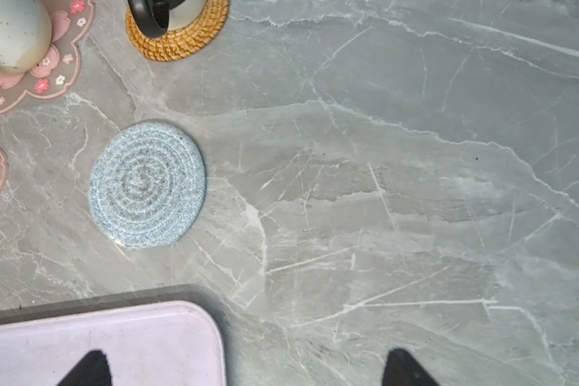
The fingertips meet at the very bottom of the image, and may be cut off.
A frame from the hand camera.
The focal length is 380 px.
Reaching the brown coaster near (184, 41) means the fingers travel five centimetres to the left, one centimetre up and thirty-one centimetres forward.
